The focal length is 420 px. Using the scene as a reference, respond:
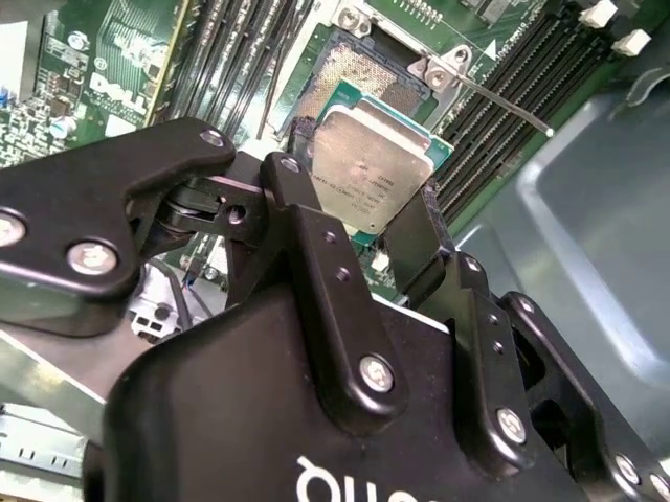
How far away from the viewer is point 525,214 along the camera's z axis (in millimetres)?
200

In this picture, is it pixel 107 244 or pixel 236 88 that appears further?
pixel 236 88

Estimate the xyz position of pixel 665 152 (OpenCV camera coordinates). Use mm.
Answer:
(123, -36, 151)

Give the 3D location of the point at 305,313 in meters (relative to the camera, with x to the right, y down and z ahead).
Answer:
(-0.005, 0.012, 0.077)

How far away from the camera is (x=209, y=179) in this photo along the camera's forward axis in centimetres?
10.1

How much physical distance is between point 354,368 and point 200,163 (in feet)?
0.200

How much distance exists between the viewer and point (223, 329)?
0.067 m

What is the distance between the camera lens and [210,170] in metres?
0.101

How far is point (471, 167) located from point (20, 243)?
0.197 metres

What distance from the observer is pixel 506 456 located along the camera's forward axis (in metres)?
0.068

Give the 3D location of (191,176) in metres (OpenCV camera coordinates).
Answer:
(-0.033, -0.017, 0.096)

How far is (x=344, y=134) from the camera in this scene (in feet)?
0.457

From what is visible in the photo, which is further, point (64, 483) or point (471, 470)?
point (64, 483)

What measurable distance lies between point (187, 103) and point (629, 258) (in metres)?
0.194

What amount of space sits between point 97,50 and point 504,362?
20.6 cm

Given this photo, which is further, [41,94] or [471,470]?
[41,94]

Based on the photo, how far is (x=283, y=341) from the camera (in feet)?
0.234

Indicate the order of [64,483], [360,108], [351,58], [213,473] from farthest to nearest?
1. [64,483]
2. [351,58]
3. [360,108]
4. [213,473]

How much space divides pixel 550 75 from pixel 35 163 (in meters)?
0.196

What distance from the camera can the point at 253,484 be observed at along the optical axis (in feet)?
0.167

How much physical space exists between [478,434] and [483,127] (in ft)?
0.540

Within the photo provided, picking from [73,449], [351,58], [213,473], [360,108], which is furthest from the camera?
[73,449]

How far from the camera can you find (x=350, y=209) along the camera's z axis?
0.160 m
